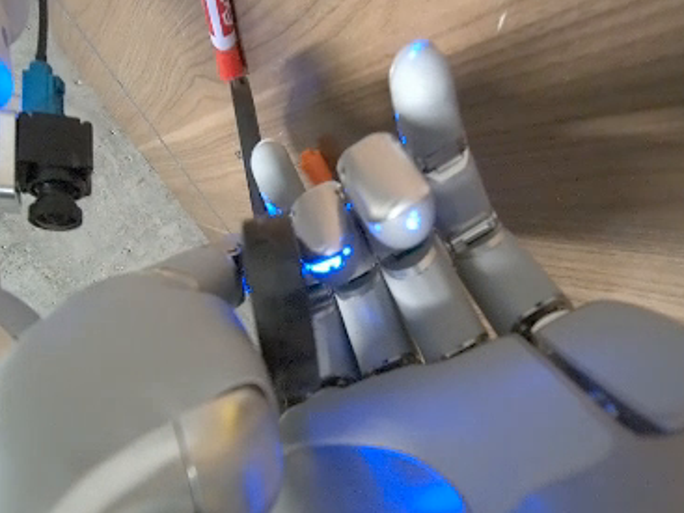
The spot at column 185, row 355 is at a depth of 2.2 inches.
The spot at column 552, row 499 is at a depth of 2.1 inches.
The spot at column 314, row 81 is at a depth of 10.2 inches.
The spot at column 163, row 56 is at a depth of 16.2 inches.
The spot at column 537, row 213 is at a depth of 7.9 inches.
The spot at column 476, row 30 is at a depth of 6.5 inches.
